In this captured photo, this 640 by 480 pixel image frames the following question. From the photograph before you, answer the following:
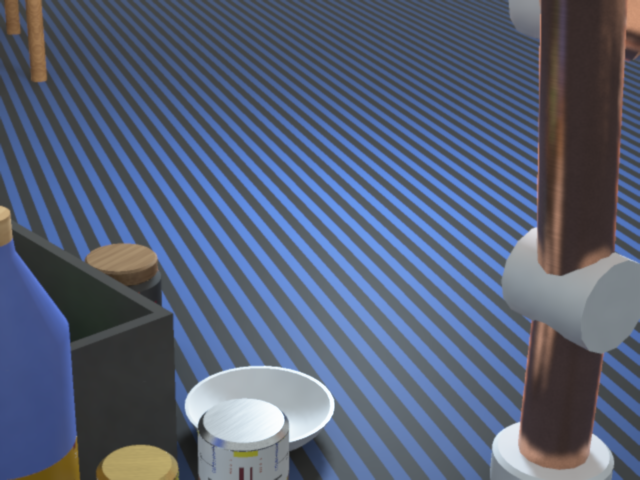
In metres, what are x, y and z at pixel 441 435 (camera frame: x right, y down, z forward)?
(0.110, 0.177, 1.021)

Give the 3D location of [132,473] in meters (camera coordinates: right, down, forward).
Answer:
(-0.121, 0.151, 0.729)

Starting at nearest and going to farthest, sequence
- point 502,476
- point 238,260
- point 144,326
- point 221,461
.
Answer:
point 221,461 → point 144,326 → point 502,476 → point 238,260

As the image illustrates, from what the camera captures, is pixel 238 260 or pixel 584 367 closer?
pixel 584 367

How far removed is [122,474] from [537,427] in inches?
13.92

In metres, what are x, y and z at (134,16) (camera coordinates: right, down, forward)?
(-0.421, -0.507, 2.562)

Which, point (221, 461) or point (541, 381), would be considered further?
point (541, 381)

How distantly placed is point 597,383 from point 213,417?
311 mm

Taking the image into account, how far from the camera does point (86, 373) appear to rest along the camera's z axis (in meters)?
0.817

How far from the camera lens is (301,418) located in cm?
102.8

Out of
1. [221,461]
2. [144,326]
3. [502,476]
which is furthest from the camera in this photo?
[502,476]

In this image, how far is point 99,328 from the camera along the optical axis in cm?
92.8

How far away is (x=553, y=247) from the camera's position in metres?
0.844

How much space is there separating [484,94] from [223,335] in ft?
3.346

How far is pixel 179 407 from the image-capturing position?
3.454 feet

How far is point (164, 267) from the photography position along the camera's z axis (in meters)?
1.334

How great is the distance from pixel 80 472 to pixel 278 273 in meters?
0.519

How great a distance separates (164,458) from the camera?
0.745m

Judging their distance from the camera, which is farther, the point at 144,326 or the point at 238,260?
the point at 238,260

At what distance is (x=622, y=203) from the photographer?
156.5 centimetres

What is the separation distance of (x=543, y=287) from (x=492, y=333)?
0.350 m

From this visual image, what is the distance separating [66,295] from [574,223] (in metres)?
0.425

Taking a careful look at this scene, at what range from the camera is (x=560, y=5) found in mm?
758
